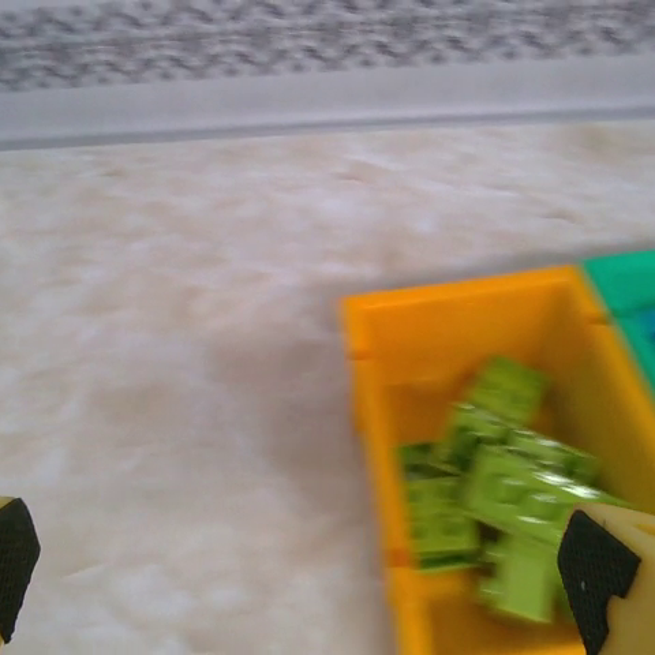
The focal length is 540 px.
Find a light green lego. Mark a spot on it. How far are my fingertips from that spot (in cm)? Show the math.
Where the fingertips would meet: pixel (295, 528), depth ≈ 9.4 cm
Light green lego: pixel (508, 389), depth ≈ 28.5 cm
Forward = object depth - fingertip depth = 28.5 - 9.4 = 19.1 cm
Right of the fingertips ≈ 11.5 cm
Down from the fingertips ≈ -0.4 cm
Distance = sqrt(forward^2 + right^2 + down^2) = sqrt(19.1^2 + 11.5^2 + (-0.4)^2) = 22.3 cm
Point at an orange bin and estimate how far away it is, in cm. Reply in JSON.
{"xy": [419, 341], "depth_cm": 28.6}
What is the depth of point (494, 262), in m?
0.372
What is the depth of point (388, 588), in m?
0.260
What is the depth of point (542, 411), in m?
0.295
